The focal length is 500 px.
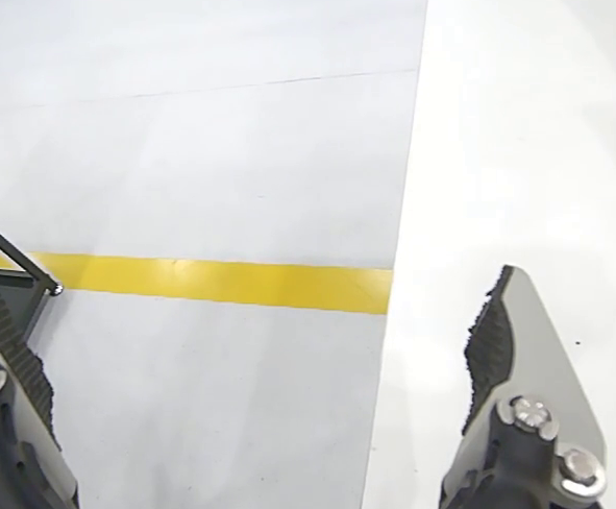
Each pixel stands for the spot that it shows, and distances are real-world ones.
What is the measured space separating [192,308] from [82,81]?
40.97 inches

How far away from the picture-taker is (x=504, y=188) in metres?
0.282

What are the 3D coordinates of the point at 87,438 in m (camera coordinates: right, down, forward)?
(-0.426, 0.358, 0.922)

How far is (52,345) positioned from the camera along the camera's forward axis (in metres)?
1.048

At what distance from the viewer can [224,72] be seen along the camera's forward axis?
1.454 metres

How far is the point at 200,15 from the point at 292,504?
5.048 feet

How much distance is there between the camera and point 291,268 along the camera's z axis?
1046 mm

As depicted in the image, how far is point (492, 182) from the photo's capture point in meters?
0.286

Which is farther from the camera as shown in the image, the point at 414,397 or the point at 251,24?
the point at 251,24

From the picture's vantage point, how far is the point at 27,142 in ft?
4.861

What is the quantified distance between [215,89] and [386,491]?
137.3 cm

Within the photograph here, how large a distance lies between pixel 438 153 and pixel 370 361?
26.08 inches

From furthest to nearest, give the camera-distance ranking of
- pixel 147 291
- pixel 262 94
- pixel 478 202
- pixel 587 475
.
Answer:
pixel 262 94
pixel 147 291
pixel 478 202
pixel 587 475

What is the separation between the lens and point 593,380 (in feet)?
0.735

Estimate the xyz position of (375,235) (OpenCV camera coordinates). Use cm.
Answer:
(13.7, -3.9, 105.1)

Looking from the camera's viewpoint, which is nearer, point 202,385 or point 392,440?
point 392,440

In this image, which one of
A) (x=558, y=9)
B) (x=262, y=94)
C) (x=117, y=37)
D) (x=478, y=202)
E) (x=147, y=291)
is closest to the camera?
(x=478, y=202)

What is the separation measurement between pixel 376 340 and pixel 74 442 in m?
0.614

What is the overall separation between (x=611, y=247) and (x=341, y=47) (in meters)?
1.289

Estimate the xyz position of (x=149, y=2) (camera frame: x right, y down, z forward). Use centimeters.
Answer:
(-59.4, -95.4, 180.4)

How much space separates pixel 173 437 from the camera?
0.900 metres

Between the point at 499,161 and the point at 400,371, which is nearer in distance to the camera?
the point at 400,371

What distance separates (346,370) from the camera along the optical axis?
2.997ft
